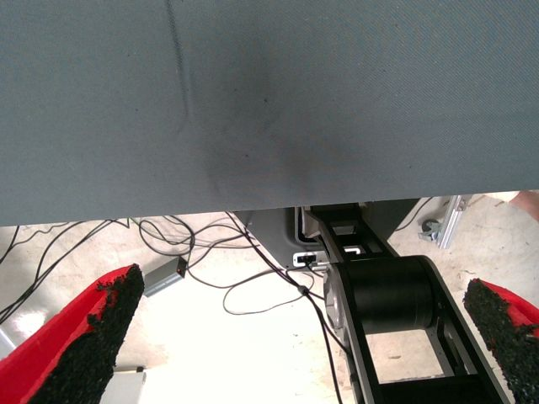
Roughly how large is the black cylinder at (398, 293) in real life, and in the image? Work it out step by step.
Physical size ≈ 11.8 cm
Edge pixels: (355, 298), (430, 290)
Size in pixels = √((430 − 355)² + (298 − 290)²) = 75 px
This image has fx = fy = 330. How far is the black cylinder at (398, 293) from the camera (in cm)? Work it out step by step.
Depth = focal length × physical size ÷ size in pixels = 330 × 11.8 ÷ 75 = 51.9 cm
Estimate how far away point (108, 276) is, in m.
0.083
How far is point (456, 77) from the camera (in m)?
0.194
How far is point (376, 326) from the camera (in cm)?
50.0
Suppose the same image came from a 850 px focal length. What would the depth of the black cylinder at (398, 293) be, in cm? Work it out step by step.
Depth = focal length × physical size ÷ size in pixels = 850 × 11.8 ÷ 75 = 133.7 cm
